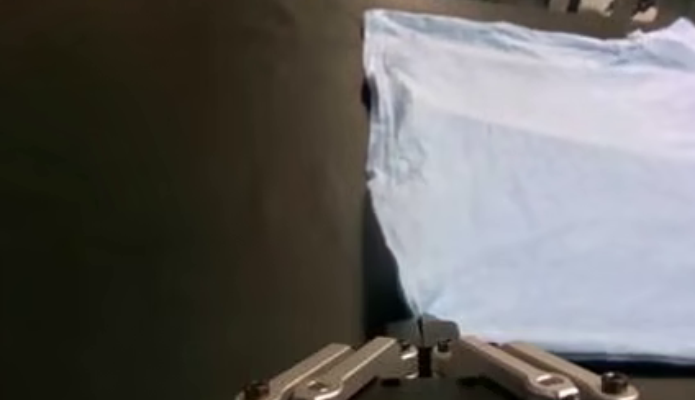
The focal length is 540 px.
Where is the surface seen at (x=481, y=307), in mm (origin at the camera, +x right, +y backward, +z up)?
(69, -272, -55)

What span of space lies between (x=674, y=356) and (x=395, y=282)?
140 mm

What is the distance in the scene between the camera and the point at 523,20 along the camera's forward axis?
1.951ft

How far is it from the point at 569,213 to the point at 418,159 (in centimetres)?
10.2

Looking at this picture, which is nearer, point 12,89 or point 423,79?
point 12,89

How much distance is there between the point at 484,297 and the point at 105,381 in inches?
6.94

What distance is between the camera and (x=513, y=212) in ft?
1.05

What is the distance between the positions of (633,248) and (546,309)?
76 millimetres

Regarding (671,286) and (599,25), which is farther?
(599,25)

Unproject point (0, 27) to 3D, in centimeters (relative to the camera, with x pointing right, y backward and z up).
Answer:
(-27.4, -45.2, 13.7)

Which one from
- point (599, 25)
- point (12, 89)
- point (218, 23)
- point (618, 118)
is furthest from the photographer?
point (599, 25)

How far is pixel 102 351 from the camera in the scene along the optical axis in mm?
231

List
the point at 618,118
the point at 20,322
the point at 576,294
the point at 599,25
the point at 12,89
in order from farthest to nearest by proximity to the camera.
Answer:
the point at 599,25
the point at 618,118
the point at 12,89
the point at 576,294
the point at 20,322

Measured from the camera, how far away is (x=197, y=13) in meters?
0.51

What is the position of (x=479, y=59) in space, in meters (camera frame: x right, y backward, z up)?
(0.122, -0.487, 0.129)

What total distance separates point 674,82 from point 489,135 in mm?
253

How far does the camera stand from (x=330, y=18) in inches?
21.20

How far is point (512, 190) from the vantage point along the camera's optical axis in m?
0.34

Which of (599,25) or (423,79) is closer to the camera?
(423,79)

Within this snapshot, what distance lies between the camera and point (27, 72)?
1.310ft

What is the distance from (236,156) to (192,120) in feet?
0.17

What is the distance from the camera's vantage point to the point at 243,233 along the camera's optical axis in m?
0.29

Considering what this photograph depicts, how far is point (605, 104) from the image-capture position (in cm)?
44.6
